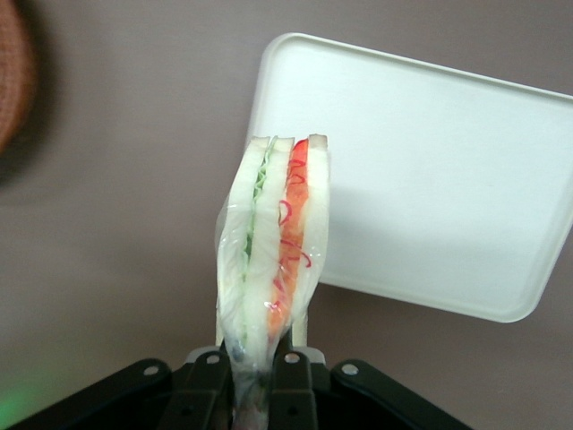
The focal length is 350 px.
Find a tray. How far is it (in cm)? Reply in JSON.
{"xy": [452, 166], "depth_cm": 39.2}
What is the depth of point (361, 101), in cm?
38.0
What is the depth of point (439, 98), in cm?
37.6
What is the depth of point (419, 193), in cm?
40.0
